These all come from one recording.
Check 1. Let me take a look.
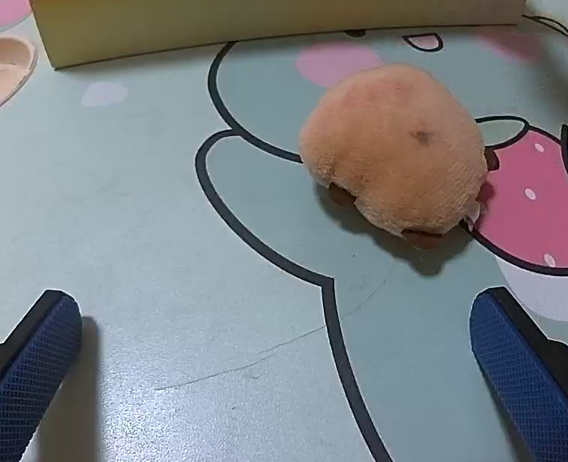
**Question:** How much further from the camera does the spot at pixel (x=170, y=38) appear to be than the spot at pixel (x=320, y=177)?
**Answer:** It's 59mm farther away.

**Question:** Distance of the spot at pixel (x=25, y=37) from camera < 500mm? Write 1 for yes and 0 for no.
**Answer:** 1

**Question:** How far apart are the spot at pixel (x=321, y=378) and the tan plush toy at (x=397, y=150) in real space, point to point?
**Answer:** 62mm or so.

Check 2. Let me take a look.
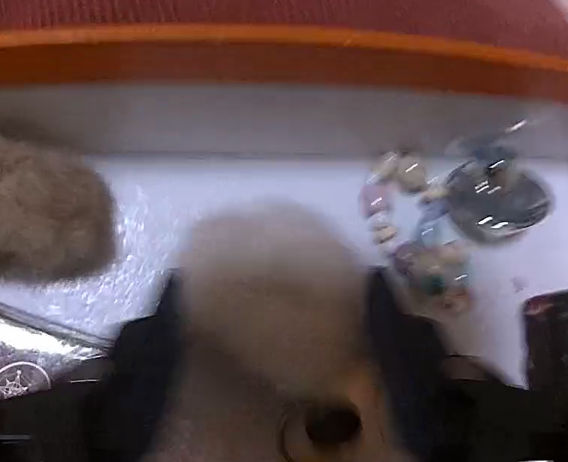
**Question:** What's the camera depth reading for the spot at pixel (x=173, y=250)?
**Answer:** Maybe 142mm.

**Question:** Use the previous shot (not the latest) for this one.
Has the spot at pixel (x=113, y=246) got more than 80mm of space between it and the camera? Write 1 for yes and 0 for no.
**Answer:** 1

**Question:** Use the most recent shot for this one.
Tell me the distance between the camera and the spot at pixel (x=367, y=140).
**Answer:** About 141mm from the camera.

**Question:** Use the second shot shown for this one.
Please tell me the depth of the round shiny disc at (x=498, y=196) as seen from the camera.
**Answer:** Estimated at 157mm.

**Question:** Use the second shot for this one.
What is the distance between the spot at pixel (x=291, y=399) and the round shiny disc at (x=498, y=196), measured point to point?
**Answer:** Just about 101mm.

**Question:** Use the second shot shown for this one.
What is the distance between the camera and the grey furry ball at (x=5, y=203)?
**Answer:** I'd estimate 98mm.

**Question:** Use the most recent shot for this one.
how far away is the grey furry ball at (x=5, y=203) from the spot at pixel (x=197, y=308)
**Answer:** Around 62mm.

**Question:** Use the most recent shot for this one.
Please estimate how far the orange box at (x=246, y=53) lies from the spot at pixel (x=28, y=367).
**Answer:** roughly 113mm

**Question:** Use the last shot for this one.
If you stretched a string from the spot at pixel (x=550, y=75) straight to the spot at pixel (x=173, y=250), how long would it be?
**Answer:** Looks like 120mm.

